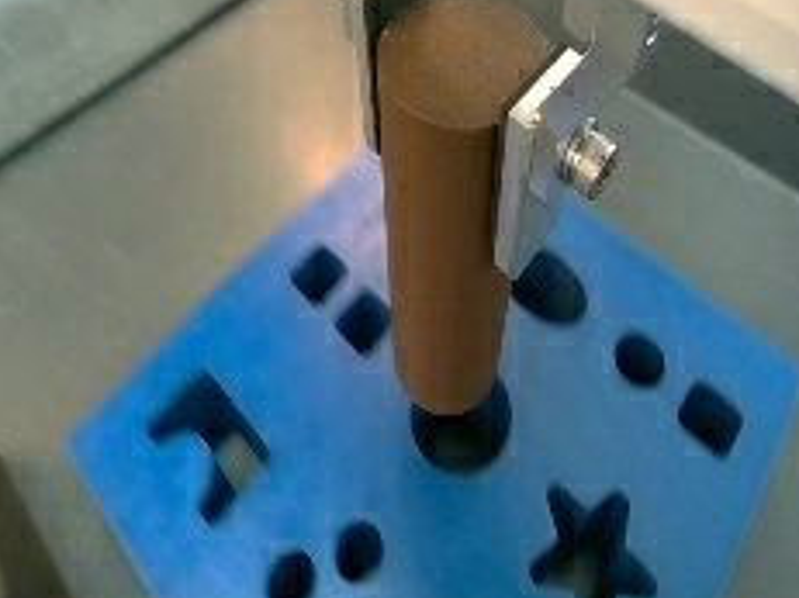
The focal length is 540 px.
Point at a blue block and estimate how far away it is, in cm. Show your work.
Pixel: (264, 475)
Opposite edges: (143, 367), (720, 590)
Size in pixels = √((720 − 143)² + (590 − 367)²) = 619 px
True size ≈ 24.8 cm
Depth = focal length × true size ÷ size in pixels = 540 × 24.8 ÷ 619 = 21.6 cm
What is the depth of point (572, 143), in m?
0.110
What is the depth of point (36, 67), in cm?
39.5
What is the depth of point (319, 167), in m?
0.380
